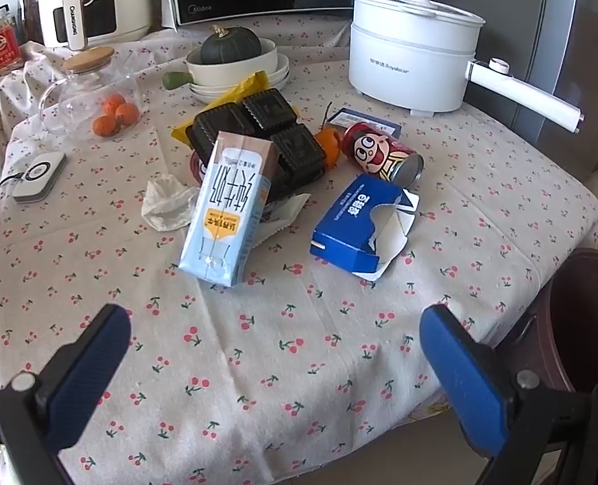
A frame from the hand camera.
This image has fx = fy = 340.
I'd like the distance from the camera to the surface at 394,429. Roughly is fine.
479 mm
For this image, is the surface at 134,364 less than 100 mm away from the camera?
no
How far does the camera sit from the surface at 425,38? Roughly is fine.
412 mm
